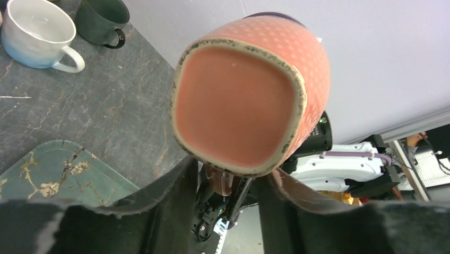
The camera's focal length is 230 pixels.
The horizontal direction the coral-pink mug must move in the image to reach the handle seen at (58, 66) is left.
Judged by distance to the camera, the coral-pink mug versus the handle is closer.
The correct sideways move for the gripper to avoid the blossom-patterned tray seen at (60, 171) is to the right.
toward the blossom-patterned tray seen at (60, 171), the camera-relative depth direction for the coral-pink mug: farther
